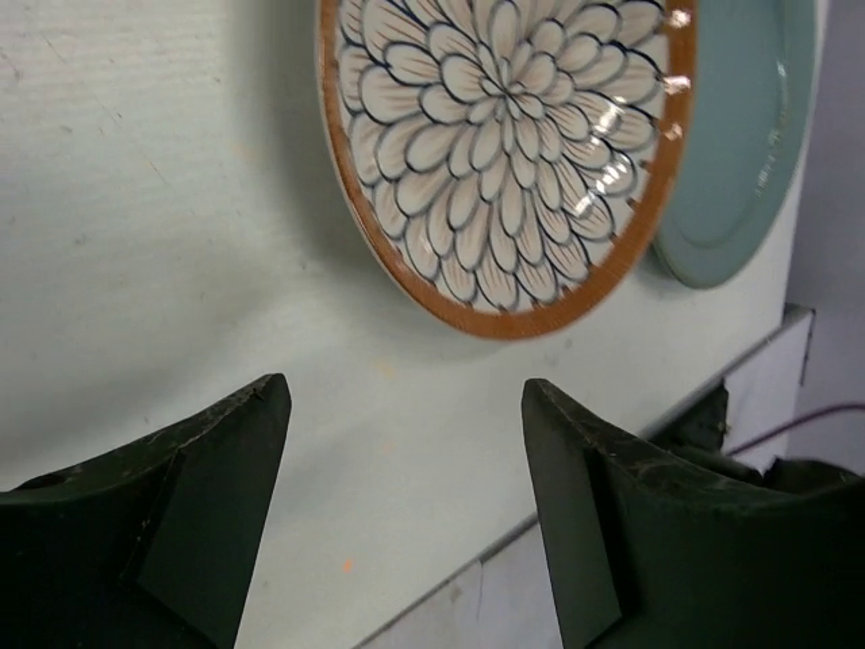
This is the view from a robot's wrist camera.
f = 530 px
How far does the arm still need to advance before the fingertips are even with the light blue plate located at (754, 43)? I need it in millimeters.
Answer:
289
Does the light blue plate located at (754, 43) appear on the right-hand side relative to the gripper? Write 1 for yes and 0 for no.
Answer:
1
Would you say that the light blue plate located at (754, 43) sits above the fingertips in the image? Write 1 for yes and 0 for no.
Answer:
1
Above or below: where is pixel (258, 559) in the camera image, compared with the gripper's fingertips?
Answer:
below
